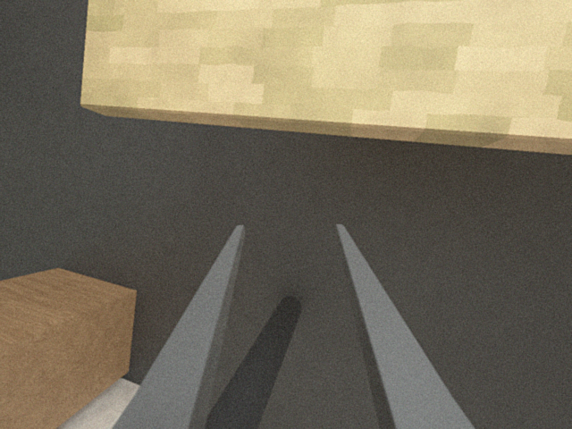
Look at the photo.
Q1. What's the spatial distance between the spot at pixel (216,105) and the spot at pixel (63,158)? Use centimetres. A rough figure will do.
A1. roughly 138 cm

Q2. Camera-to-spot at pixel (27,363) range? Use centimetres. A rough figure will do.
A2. roughly 69 cm

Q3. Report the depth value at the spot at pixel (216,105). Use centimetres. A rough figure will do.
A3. roughly 20 cm

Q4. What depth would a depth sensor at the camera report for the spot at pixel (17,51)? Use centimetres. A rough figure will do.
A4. roughly 116 cm

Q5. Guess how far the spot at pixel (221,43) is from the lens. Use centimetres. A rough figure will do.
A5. roughly 20 cm

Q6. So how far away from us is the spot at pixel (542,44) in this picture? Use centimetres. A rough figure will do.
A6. roughly 15 cm

